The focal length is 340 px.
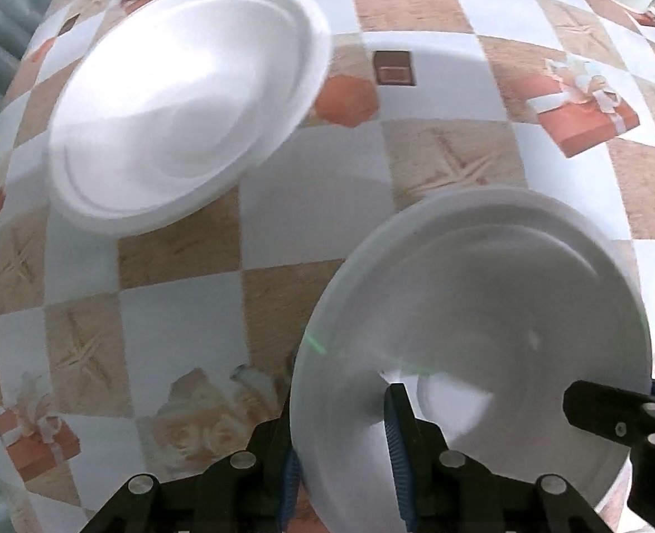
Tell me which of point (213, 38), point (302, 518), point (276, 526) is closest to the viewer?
point (276, 526)

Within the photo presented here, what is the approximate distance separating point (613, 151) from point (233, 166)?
0.650ft

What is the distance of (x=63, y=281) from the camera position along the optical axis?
0.147 meters

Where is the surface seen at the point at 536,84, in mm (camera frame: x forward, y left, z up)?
(145, -113, 106)

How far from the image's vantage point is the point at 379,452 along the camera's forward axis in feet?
0.375

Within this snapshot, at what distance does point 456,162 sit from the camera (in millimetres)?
141

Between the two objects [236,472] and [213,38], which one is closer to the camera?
[236,472]

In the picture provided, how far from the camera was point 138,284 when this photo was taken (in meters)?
0.143

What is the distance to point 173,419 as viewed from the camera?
0.437 feet

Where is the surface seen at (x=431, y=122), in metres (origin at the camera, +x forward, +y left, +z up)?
(0.145, -0.047, 0.068)

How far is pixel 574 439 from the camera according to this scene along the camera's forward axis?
101 millimetres

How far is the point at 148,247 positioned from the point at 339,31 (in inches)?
5.87

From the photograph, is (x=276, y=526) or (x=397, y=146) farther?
(x=397, y=146)

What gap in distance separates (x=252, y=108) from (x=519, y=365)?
0.167 m

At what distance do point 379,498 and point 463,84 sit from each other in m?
0.188

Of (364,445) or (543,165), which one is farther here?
(543,165)

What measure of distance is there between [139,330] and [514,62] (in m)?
0.240

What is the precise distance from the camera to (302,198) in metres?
0.143

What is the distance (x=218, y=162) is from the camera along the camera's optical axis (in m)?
0.148

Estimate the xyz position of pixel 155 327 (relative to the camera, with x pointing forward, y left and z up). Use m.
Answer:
(0.140, 0.078, -0.025)

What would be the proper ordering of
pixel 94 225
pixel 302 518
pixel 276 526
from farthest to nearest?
pixel 302 518 → pixel 94 225 → pixel 276 526

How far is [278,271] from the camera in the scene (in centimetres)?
13.9

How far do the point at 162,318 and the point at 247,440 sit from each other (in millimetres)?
66
